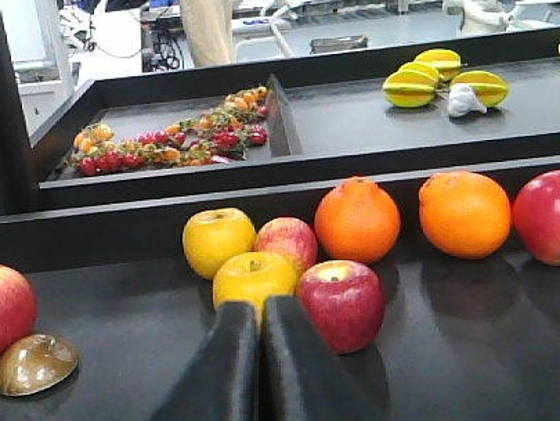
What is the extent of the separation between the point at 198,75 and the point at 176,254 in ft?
2.63

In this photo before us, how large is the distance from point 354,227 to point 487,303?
0.491 feet

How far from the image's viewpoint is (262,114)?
1.36 metres

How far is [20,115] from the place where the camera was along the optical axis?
84.5 centimetres

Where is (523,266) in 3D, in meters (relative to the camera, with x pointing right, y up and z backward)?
(0.256, -0.059, -0.740)

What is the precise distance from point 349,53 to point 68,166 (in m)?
0.71

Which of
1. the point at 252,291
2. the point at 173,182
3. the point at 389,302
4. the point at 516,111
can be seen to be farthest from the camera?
the point at 516,111

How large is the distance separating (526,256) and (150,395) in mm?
427

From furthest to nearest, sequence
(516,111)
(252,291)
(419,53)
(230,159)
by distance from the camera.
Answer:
1. (419,53)
2. (516,111)
3. (230,159)
4. (252,291)

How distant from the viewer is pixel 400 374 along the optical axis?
1.926ft

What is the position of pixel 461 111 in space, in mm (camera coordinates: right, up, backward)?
(324, 177, -1233)

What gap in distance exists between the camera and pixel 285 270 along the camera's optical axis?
0.64 meters

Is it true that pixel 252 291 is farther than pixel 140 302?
No

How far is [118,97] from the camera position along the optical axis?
155.3 centimetres

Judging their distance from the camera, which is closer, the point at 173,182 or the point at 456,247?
the point at 456,247

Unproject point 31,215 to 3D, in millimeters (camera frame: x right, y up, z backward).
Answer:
(-298, -6, -813)

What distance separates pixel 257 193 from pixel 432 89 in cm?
62.1

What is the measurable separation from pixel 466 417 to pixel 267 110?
92.8 cm

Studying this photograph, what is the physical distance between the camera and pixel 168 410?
3.24 inches

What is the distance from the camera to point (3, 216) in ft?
2.67

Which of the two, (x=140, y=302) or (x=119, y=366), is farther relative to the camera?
(x=140, y=302)

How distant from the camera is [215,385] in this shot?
0.09 metres

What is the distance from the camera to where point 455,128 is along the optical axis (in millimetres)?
1192
